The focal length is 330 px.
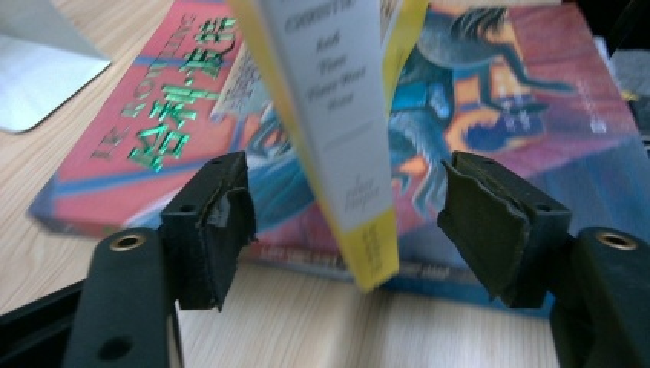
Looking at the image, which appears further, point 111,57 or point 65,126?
point 111,57

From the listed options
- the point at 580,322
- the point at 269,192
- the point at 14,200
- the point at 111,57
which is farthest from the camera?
the point at 111,57

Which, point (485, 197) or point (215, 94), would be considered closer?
point (485, 197)

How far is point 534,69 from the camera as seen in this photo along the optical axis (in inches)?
6.69

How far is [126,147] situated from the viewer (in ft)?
0.471

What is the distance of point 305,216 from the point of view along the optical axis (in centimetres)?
12.5

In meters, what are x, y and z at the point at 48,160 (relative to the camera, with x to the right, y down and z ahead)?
(-0.172, -0.015, 0.205)

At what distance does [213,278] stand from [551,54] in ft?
0.649

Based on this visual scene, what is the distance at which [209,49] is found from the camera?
7.13 inches

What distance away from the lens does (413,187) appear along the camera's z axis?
0.431 ft

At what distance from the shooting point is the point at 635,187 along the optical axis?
0.130 m

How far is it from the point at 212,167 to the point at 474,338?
13.0 cm

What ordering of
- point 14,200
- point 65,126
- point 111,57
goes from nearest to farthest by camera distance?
point 14,200 < point 65,126 < point 111,57

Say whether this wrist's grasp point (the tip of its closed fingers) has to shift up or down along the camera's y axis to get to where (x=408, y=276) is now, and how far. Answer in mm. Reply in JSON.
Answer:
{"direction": "down", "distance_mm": 36}

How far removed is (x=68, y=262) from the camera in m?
0.166

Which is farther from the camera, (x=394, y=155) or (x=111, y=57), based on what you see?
(x=111, y=57)

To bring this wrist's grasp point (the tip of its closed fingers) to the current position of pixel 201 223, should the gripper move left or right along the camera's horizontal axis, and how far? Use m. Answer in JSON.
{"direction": "left", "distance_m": 0.036}

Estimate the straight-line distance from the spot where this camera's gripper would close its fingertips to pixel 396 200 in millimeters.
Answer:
26

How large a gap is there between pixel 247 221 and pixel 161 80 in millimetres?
116

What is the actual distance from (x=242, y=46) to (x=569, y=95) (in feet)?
0.548

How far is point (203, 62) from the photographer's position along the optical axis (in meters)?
0.176

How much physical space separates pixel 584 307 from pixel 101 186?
157mm

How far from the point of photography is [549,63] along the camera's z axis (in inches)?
6.74

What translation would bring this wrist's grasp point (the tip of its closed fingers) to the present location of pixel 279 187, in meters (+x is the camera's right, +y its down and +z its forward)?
(-0.028, -0.001, 0.021)

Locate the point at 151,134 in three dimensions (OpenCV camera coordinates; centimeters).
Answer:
(-7.8, -2.2, 14.8)

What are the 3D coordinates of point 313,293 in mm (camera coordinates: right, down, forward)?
(-5, 51, 155)

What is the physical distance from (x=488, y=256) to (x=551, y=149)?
0.300ft
